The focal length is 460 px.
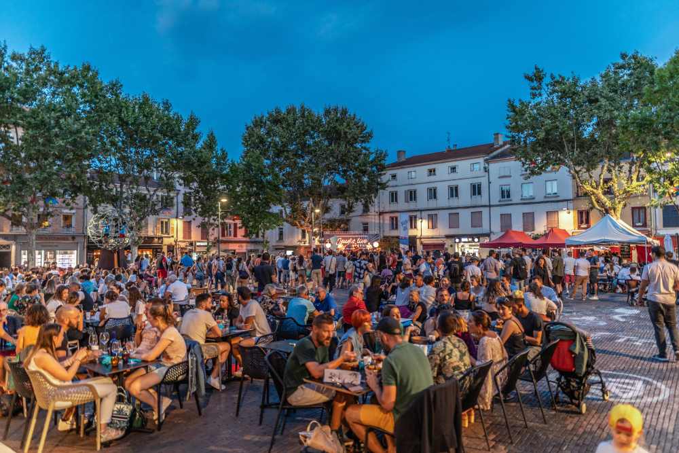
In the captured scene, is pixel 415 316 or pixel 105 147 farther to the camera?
pixel 105 147

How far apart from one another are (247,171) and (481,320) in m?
29.1

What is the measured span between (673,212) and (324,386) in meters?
36.0

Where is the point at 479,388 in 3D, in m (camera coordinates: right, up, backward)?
(1.32, -1.52, -4.32)

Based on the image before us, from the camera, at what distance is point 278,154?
33.7 metres

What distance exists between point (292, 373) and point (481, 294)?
253 inches

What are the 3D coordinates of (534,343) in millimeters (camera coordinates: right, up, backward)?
(2465, -1480, -5828)

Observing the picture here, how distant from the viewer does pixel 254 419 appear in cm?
529

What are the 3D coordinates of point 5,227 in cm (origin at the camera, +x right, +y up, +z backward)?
(-2458, -10, -3388)

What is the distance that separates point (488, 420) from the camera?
17.1 ft

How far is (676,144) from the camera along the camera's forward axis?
14641mm

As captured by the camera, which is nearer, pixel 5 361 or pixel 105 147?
pixel 5 361

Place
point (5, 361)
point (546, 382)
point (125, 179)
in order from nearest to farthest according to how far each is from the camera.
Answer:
point (5, 361) < point (546, 382) < point (125, 179)

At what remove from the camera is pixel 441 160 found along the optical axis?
42.4 meters

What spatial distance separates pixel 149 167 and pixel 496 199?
2785cm

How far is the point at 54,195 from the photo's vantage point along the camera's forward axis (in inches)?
886

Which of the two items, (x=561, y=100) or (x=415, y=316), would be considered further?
(x=561, y=100)

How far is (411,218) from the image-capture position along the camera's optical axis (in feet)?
145

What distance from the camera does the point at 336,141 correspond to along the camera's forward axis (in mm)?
34469

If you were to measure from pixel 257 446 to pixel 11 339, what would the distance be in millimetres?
3681

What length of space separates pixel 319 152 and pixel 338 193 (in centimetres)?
359

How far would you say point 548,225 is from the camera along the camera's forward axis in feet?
122

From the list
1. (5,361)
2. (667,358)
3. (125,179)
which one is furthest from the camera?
(125,179)
